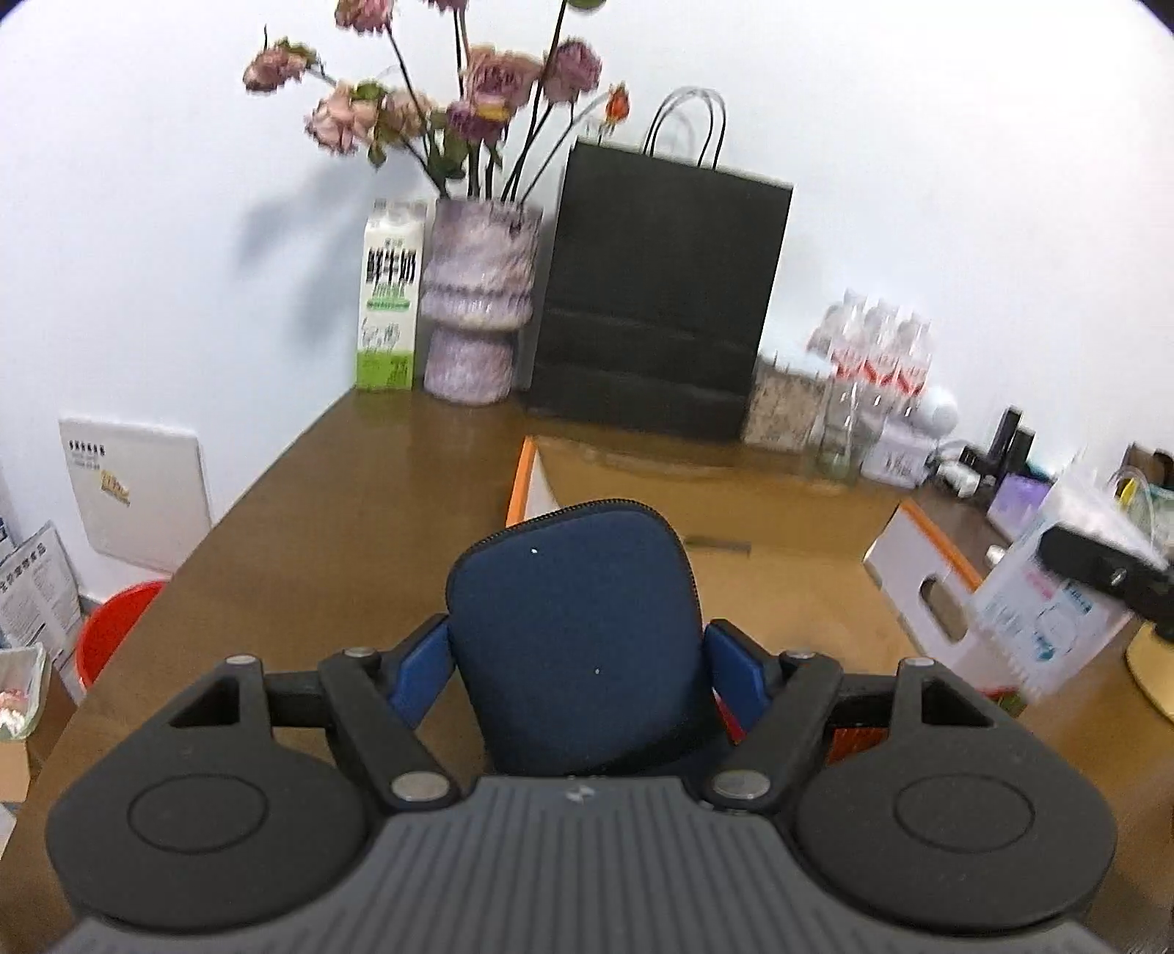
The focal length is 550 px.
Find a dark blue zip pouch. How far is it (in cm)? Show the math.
Location: (572, 588)
Edges: (457, 668), (702, 619)
Span in the image = sqrt((702 - 457)^2 + (668 - 619)^2) = 250 px
Physical span: about 6.2 cm
Distance = focal length * physical span / span in the image = 550 * 6.2 / 250 = 13.6 cm
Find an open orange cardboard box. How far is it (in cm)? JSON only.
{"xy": [523, 478], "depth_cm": 34.2}
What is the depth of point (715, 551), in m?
0.443
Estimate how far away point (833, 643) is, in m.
0.357
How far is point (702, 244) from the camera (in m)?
0.571
